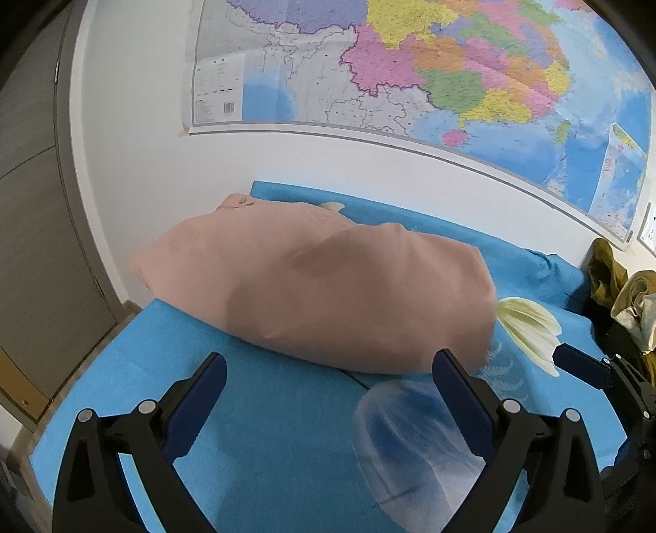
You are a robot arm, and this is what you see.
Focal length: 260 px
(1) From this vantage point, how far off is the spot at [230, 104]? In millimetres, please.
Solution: ~375 mm.
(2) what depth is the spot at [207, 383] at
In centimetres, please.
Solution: ~9.2 cm.
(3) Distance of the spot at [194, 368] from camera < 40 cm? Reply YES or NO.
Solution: YES.
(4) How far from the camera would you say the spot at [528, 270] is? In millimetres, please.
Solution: ~329 mm.
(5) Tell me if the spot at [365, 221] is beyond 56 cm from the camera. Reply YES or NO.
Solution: NO.
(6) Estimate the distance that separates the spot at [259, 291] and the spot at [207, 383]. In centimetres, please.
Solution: ~13.3 cm.
